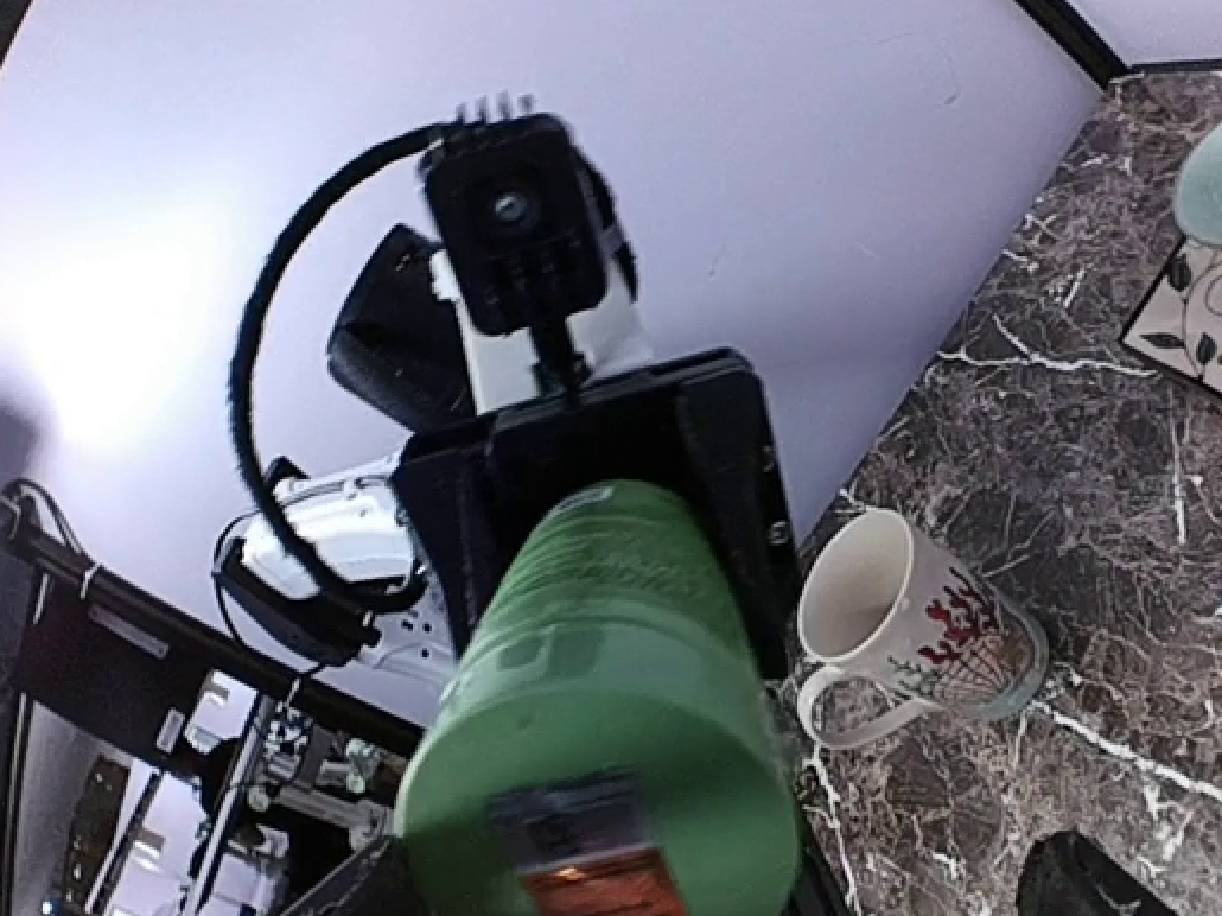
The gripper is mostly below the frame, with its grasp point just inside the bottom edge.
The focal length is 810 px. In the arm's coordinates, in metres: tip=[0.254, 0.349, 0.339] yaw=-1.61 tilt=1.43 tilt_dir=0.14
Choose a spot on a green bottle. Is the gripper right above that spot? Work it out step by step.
Green bottle: pixel (599, 817)
Where the gripper would land: (725, 886)
Gap right in the image ≈ 0.003 m
Gap up in the image ≈ 0.002 m
Image right, in the arm's axes = (cos(yaw), sin(yaw)) = (cos(-1.61), sin(-1.61)) = (-0.039, -0.999)
Image up, in the arm's axes = (-sin(yaw), cos(yaw)) = (0.999, -0.039)
Move = gap right × image right + gap up × image up = 0.003 × (-0.039, -0.999) + 0.002 × (0.999, -0.039) = (0.002, -0.003) m
New position = tip + move = (0.254, 0.349) + (0.002, -0.003) = (0.256, 0.346) m
Length of the move = √(0.002² + (-0.003)²) = 0.004 m
Lined up (within 0.02 m)? 0.004 < 0.02, so yes
